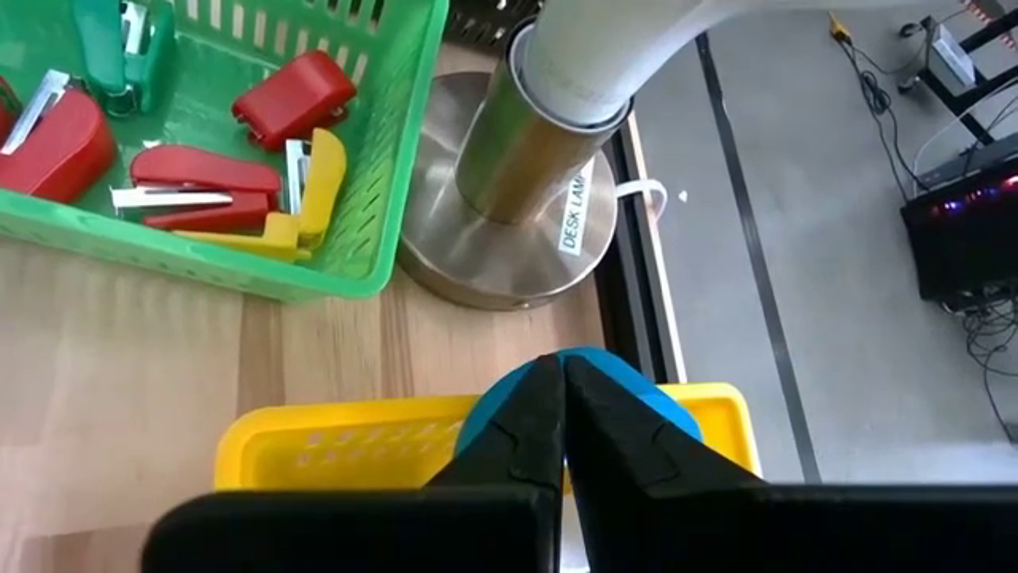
Estimate the actual length of the red stapler near [295, 104]. It comes to about 3.8 centimetres.
Compare the depth of the green basket near [242, 37] and the yellow basket near [376, 444]. Which is farther? The green basket is the more distant one.
For this image, determine the depth of the red stapler near [295, 104]. Its depth is about 17.3 centimetres.
